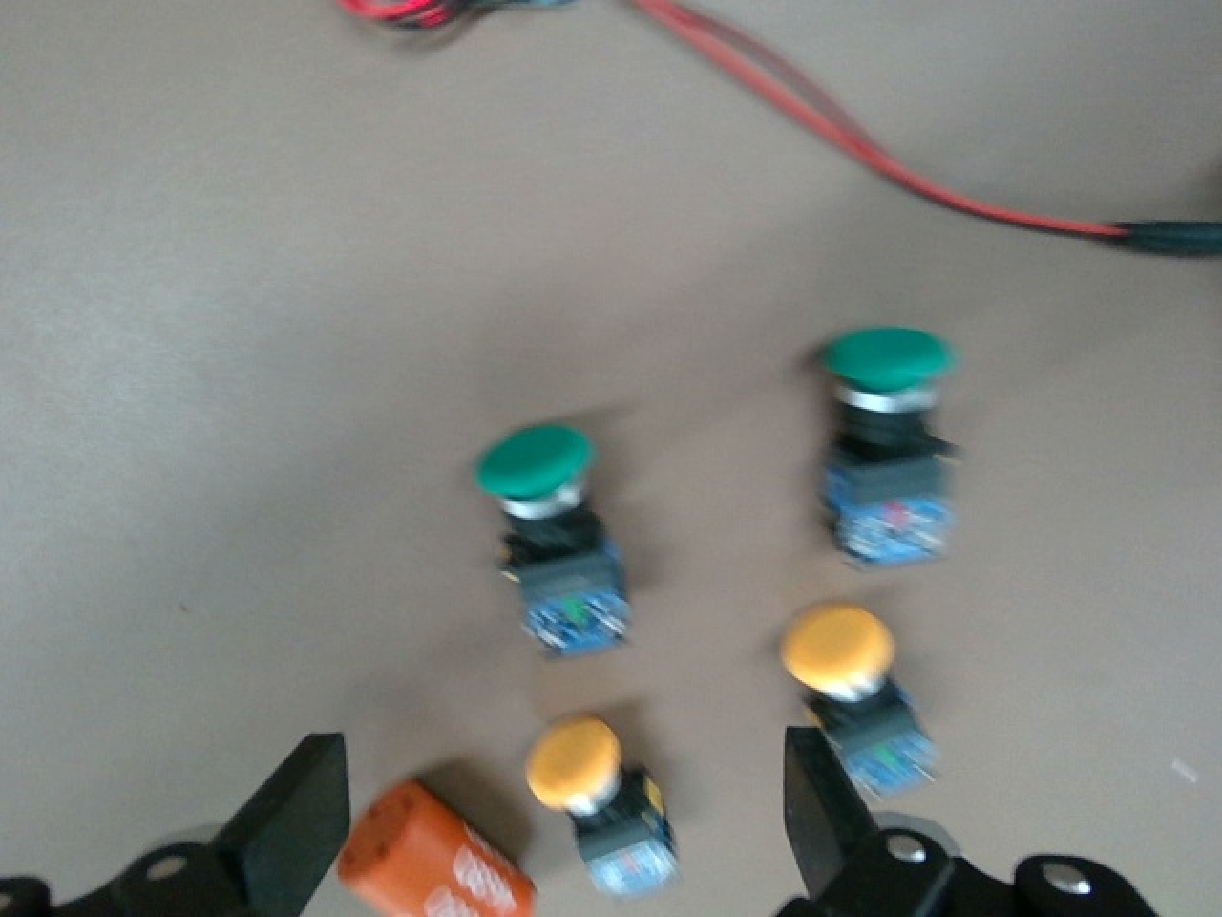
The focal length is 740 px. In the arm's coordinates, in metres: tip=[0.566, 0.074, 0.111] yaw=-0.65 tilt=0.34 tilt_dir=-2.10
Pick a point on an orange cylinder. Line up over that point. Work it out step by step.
Orange cylinder: pixel (413, 858)
Where the gripper would land: (572, 535)
Gap right in the image: about -0.071 m
Gap up in the image: about -0.138 m
Image right, in the arm's axes = (cos(yaw), sin(yaw)) = (cos(-0.65), sin(-0.65)) = (0.796, -0.605)
Image up, in the arm's axes = (-sin(yaw), cos(yaw)) = (0.605, 0.796)
Move = gap right * image right + gap up * image up = -0.071 * (0.796, -0.605) + (-0.138) * (0.605, 0.796) = (-0.140, -0.067) m
Goal = tip + move = (0.566, 0.074) + (-0.140, -0.067) = (0.426, 0.007) m
Distance to move = sqrt((-0.140)^2 + (-0.067)^2) = 0.155 m
Already lined up (within 0.02 m)? 0.155 >= 0.02, so no
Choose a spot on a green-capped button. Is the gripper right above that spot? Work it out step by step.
Green-capped button: pixel (531, 463)
Where the gripper would land: (572, 535)
Gap right in the image: about -0.012 m
Gap up in the image: about 0.026 m
Image right, in the arm's axes = (cos(yaw), sin(yaw)) = (cos(-0.65), sin(-0.65)) = (0.796, -0.605)
Image up, in the arm's axes = (-sin(yaw), cos(yaw)) = (0.605, 0.796)
Move = gap right * image right + gap up * image up = -0.012 * (0.796, -0.605) + 0.026 * (0.605, 0.796) = (0.006, 0.028) m
Goal = tip + move = (0.566, 0.074) + (0.006, 0.028) = (0.572, 0.102) m
Distance to move = sqrt(0.006^2 + 0.028^2) = 0.029 m
Lined up (within 0.02 m)? 0.029 >= 0.02, so no
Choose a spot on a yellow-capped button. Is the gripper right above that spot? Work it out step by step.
Yellow-capped button: pixel (575, 759)
Where the gripper would land: (572, 535)
Gap right in the image: about -0.004 m
Gap up in the image: about -0.104 m
Image right, in the arm's axes = (cos(yaw), sin(yaw)) = (cos(-0.65), sin(-0.65)) = (0.796, -0.605)
Image up, in the arm's axes = (-sin(yaw), cos(yaw)) = (0.605, 0.796)
Move = gap right * image right + gap up * image up = -0.004 * (0.796, -0.605) + (-0.104) * (0.605, 0.796) = (-0.066, -0.080) m
Goal = tip + move = (0.566, 0.074) + (-0.066, -0.080) = (0.500, -0.006) m
Distance to move = sqrt((-0.066)^2 + (-0.080)^2) = 0.104 m
Lined up (within 0.02 m)? 0.104 >= 0.02, so no
